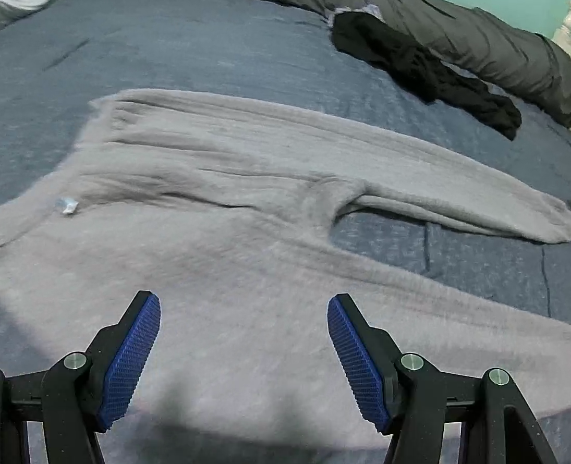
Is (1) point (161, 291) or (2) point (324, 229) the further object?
(2) point (324, 229)

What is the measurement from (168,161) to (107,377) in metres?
0.279

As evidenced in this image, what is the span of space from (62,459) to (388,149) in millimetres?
492

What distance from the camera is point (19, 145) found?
11.70 inches

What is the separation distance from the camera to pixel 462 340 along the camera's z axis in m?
0.310

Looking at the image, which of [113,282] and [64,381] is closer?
[64,381]

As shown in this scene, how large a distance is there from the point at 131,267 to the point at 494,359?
1.318 feet

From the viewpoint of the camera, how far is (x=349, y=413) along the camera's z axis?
24.5 cm

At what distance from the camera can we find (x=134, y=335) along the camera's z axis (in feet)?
0.278

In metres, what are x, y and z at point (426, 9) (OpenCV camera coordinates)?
(0.504, -0.721, 0.813)

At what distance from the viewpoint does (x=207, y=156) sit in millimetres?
343

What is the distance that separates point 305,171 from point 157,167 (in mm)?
162

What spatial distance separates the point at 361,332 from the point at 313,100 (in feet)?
1.581

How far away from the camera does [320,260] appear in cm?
32.0

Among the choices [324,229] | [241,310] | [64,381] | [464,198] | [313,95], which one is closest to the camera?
[64,381]

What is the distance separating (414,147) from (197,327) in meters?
0.413

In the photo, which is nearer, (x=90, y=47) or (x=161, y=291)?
(x=161, y=291)

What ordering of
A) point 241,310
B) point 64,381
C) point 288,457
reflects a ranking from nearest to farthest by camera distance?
point 64,381
point 288,457
point 241,310

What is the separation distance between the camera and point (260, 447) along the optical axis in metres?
0.216

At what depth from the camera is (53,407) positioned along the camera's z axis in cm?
4.9

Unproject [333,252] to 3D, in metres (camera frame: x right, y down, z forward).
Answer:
(0.048, 0.021, 0.322)

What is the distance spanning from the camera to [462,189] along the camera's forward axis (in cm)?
45.1

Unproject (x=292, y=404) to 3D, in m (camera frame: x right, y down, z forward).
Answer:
(0.010, 0.144, 0.241)
